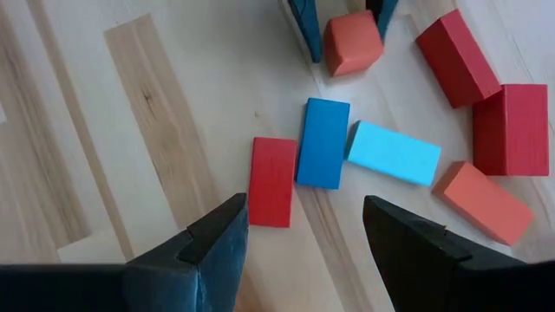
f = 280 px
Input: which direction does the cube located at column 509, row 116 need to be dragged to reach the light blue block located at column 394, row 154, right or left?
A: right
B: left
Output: B
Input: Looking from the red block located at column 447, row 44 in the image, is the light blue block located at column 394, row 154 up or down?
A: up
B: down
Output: B
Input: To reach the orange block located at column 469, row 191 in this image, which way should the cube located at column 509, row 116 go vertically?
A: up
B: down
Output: B
